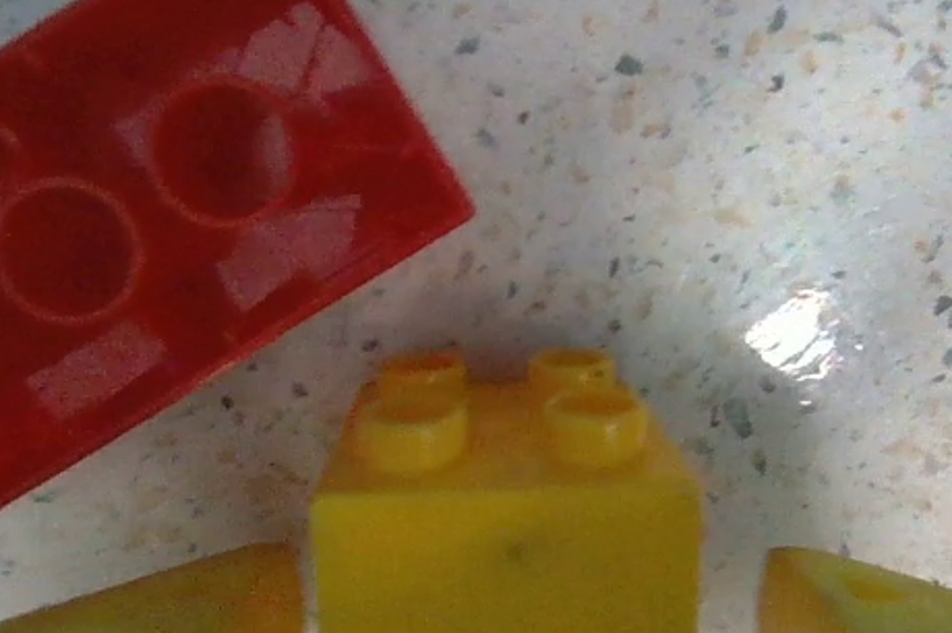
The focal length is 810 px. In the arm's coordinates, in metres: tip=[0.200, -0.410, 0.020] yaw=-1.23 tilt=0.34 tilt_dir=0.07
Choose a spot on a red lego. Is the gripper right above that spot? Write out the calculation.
Red lego: pixel (195, 156)
Spot straight below the gripper: (526, 590)
Offset right in the picture ≈ -0.029 m
Offset up in the picture ≈ 0.049 m
Picture right, in the arm's axes = (cos(yaw), sin(yaw)) = (cos(-1.23), sin(-1.23)) = (0.334, -0.942)
Picture up, in the arm's axes = (-sin(yaw), cos(yaw)) = (0.942, 0.334)
Move = offset right * picture right + offset up * picture up = -0.029 * (0.334, -0.942) + 0.049 * (0.942, 0.334) = (0.036, 0.044) m
New position = tip + move = (0.200, -0.410) + (0.036, 0.044) = (0.236, -0.366) m
Distance to move = sqrt(0.036^2 + 0.044^2) = 0.057 m
Lined up (within 0.02 m)? 0.057 >= 0.02, so no
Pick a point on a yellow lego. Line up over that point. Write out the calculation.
Yellow lego: pixel (508, 528)
Spot straight below the gripper: (526, 590)
Offset right in the picture ≈ -0.004 m
Offset up in the picture ≈ 0.019 m
Picture right, in the arm's axes = (cos(yaw), sin(yaw)) = (cos(-1.23), sin(-1.23)) = (0.334, -0.942)
Picture up, in the arm's axes = (-sin(yaw), cos(yaw)) = (0.942, 0.334)
Move = offset right * picture right + offset up * picture up = -0.004 * (0.334, -0.942) + 0.019 * (0.942, 0.334) = (0.017, 0.010) m
New position = tip + move = (0.200, -0.410) + (0.017, 0.010) = (0.217, -0.400) m
Distance to move = sqrt(0.017^2 + 0.010^2) = 0.01972 m
Lined up before the move (within 0.02 m)? 0.01972 < 0.02, so yes
